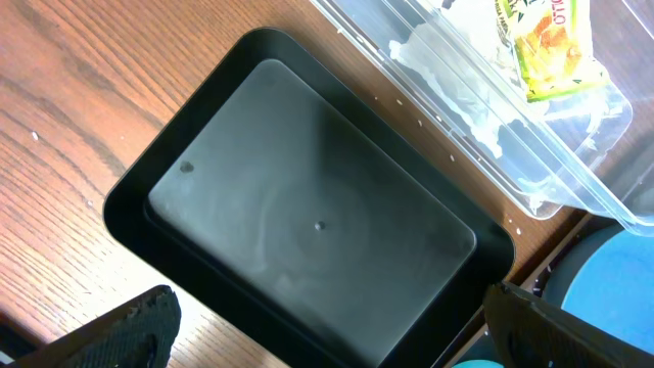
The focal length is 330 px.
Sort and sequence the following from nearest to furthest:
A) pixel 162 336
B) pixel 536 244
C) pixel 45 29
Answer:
1. pixel 162 336
2. pixel 45 29
3. pixel 536 244

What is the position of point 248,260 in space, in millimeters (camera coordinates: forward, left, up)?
(279, 68, -63)

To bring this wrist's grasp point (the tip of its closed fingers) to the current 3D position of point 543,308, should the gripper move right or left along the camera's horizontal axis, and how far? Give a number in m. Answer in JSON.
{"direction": "right", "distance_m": 0.049}

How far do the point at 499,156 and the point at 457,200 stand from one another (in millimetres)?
54

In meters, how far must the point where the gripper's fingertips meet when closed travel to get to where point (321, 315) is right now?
0.210

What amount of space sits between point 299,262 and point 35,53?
0.262 meters

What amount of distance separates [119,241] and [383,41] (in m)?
0.249

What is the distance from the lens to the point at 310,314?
0.944ft

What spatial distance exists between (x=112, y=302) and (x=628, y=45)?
511 mm

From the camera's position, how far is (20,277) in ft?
0.858

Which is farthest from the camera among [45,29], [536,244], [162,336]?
[536,244]

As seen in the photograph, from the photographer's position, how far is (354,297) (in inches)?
11.46

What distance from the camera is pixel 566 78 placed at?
0.820ft

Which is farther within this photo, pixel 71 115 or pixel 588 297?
pixel 588 297

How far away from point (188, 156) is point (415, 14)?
0.642 ft

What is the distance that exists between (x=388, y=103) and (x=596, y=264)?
0.250m

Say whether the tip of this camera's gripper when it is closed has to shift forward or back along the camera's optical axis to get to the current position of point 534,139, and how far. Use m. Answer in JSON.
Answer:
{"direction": "forward", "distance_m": 0.109}

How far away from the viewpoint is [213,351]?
0.929 ft

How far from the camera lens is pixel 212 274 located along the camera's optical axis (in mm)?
272

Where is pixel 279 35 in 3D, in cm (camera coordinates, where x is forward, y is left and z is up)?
(23.9, 3.6, 10.8)

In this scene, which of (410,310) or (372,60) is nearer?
(372,60)

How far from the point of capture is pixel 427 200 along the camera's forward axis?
292 mm

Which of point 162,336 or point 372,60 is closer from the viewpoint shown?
point 162,336

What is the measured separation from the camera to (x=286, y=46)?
24.8cm

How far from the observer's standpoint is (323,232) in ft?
0.932

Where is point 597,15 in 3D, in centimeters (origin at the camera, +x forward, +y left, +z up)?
(30.0, -24.4, 15.4)

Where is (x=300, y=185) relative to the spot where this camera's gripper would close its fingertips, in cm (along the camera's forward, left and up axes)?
(18.4, 2.3, 3.3)
